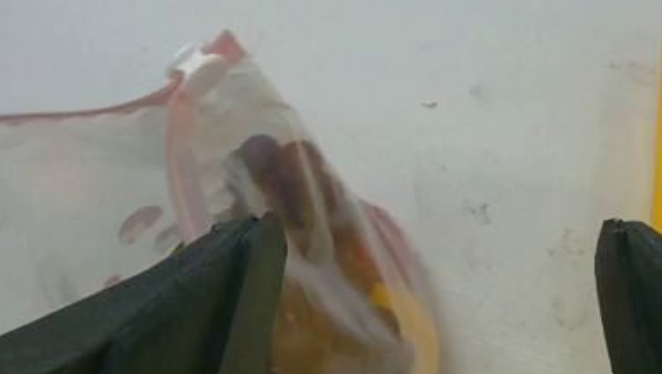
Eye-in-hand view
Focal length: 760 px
Estimate how far from the lens pixel <623, 71> is. Measure in centimeters. Just the number. -> 53.2
Estimate how far from the lens pixel <215, 338> is. Measure in centimeters. Just the number. -> 11.5
Estimate how far from the lens pixel <553, 225> is. Measure in centimeters. Just the number. -> 50.1
Estimate how far from the lens pixel <371, 348> is. Measure in centimeters. Just the number. -> 32.7
Estimate how far from the lens pixel <402, 111> is. Measure in centimeters. Just the number. -> 56.9
Estimate how far from the lens pixel <623, 130> is. Measure in centimeters. Just the number. -> 51.3
Depth to pixel <319, 49>, please. Measure in centimeters. Just the number. -> 61.4
